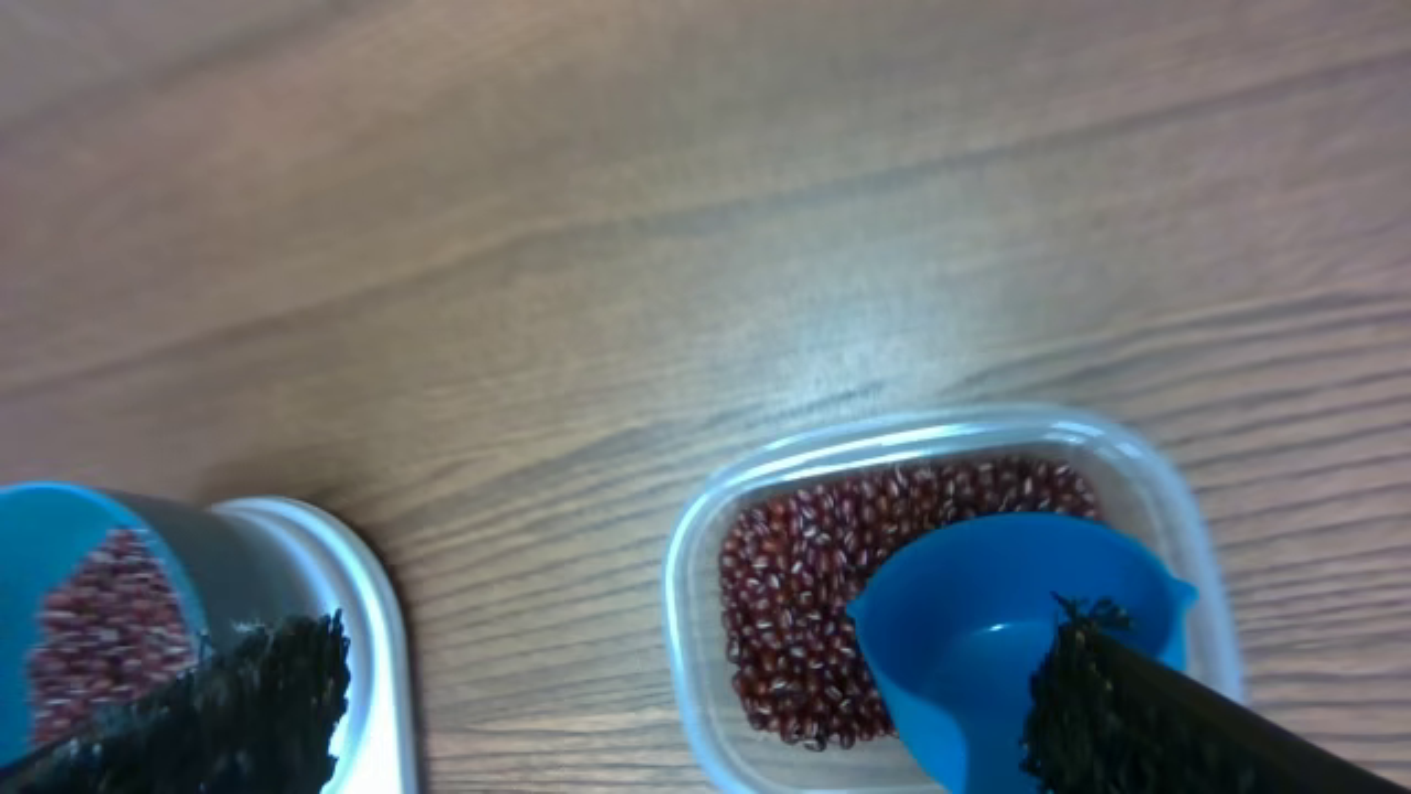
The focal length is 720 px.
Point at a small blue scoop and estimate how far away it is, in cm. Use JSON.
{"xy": [957, 616], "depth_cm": 23.7}
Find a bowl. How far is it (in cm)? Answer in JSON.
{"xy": [746, 759], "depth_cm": 22.7}
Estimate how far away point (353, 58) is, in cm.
37.5
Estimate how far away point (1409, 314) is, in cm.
24.9
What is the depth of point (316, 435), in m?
0.36
